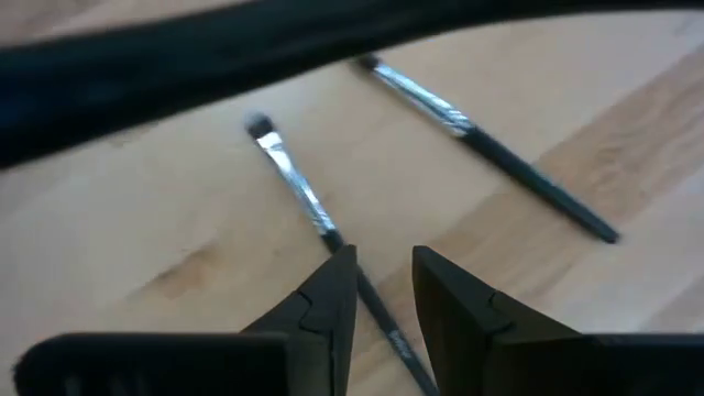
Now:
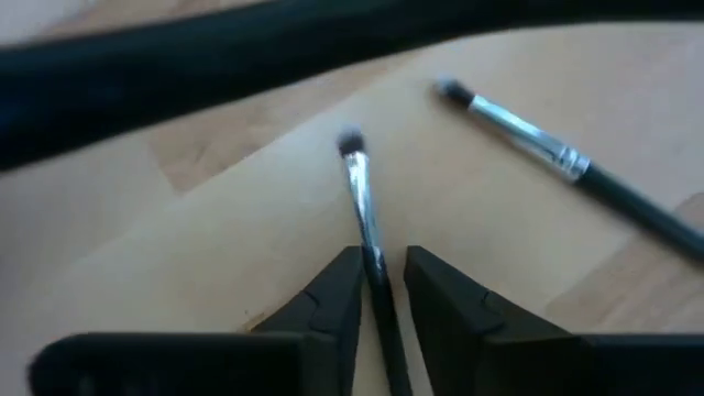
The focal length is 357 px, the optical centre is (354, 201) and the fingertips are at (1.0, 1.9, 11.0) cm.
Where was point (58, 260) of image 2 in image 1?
out of view
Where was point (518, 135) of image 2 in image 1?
[411, 95]
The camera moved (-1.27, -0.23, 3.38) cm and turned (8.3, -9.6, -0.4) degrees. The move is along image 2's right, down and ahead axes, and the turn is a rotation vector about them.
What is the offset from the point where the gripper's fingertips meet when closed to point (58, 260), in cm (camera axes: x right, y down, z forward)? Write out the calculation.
Match in image 1: out of view, so can't triangulate
Depth ≈ 10.5 cm
Right of the camera = (x − centre x) × depth / focal length = (58 − 354) × 10.5 / 357 = -8.7 cm
Down from the camera = (y − centre y) × depth / focal length = (260 − 201) × 10.5 / 357 = 1.7 cm
Offset = (right, down, depth) − fingertips = (-8.7, 1.7, 10.5) − (1.0, 1.9, 11.0) = (-9.7, -0.2, -0.5) cm
Between the fingers? no
